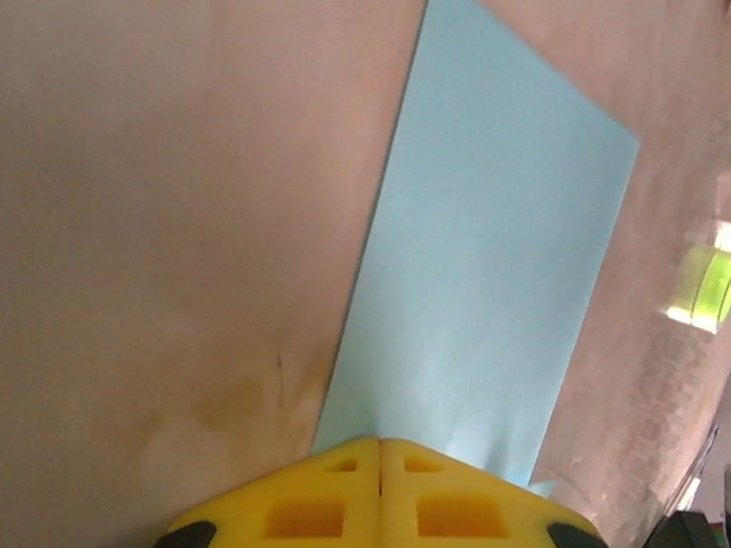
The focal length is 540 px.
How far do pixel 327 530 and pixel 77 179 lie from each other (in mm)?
55

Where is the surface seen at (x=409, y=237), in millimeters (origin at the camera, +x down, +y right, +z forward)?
(-6, 7, 84)

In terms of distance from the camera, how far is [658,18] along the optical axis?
13.2cm

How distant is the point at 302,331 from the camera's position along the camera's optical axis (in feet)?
0.239

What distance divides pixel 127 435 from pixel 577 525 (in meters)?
0.053

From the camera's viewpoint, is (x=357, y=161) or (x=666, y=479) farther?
(x=666, y=479)

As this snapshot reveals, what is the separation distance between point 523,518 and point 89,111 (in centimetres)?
6.4

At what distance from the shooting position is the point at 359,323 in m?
0.081

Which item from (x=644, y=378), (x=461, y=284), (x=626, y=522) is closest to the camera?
(x=461, y=284)

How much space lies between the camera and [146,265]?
5.4 centimetres

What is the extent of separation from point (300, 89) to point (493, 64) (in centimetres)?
4.0

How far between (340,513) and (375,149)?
49 millimetres

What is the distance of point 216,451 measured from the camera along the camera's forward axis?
6.8 cm

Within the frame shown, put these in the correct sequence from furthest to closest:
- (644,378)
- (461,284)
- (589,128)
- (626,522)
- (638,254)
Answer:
(626,522) → (644,378) → (638,254) → (589,128) → (461,284)

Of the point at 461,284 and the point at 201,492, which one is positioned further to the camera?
the point at 461,284

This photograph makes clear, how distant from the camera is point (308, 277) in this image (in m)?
0.071

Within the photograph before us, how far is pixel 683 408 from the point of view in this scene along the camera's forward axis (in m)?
0.379

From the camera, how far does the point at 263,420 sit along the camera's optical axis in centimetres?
7.3

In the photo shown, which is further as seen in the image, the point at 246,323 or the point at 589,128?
the point at 589,128

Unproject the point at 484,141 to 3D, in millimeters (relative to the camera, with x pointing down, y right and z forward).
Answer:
(-23, 20, 91)

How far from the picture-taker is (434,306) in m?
0.095

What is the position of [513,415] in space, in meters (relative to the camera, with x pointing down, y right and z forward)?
(0.037, 0.038, 0.138)

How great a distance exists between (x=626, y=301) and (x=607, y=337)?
16 millimetres
